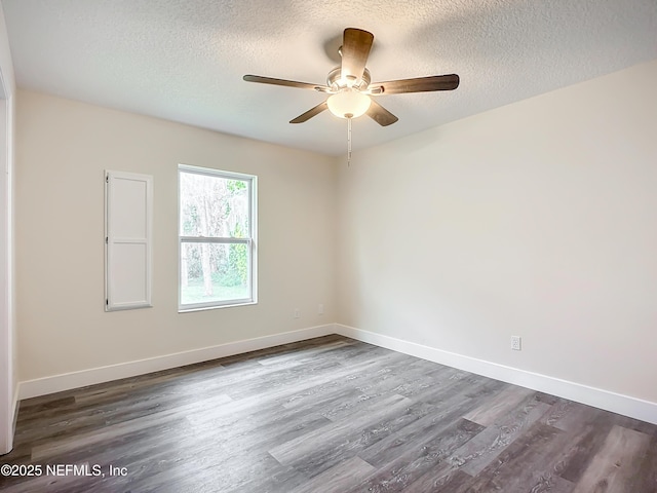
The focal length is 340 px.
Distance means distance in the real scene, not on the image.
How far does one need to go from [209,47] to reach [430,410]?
297cm

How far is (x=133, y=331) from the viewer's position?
10.8 ft

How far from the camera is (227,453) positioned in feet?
6.74

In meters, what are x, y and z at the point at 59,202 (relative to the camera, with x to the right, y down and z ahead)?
(-2.30, -0.37, 2.94)

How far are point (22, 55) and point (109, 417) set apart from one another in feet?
8.39

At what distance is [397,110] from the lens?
10.5 ft

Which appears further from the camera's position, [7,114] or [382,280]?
[382,280]

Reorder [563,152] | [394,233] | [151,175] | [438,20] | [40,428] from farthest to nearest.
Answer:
1. [394,233]
2. [151,175]
3. [563,152]
4. [40,428]
5. [438,20]

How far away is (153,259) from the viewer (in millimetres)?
3414

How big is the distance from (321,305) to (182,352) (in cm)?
189

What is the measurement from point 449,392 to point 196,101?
131 inches

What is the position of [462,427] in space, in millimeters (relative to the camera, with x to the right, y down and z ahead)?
(912, 1234, 2344)

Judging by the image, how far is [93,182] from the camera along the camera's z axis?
10.1ft

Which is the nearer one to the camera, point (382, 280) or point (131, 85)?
point (131, 85)

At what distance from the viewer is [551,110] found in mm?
2844

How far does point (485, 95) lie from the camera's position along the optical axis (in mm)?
2900

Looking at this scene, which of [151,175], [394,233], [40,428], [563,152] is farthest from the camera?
[394,233]

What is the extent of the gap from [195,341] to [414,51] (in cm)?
335

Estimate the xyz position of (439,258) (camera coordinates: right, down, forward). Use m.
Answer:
(1.19, 0.13, 3.68)

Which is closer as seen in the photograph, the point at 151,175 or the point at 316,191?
the point at 151,175

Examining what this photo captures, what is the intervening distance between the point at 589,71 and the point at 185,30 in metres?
2.79

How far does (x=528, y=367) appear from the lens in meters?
3.02

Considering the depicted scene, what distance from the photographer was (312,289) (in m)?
4.69
